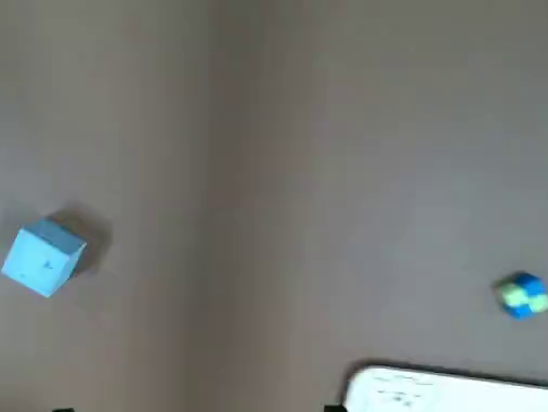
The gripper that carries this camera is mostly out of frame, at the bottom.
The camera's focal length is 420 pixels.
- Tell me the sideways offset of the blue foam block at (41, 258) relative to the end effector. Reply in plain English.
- The arm's lateral step to align the jaws with the blue foam block at (41, 258) is 19.5 cm left.
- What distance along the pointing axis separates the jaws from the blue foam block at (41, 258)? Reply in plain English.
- Only counting the approach direction, the blue foam block at (41, 258) is forward of the fingertip plane by 30.5 cm.
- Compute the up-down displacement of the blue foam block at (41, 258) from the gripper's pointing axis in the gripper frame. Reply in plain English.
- Seen from the wrist camera, the blue foam block at (41, 258) sits off the gripper axis vertically, at 2.3 cm up.
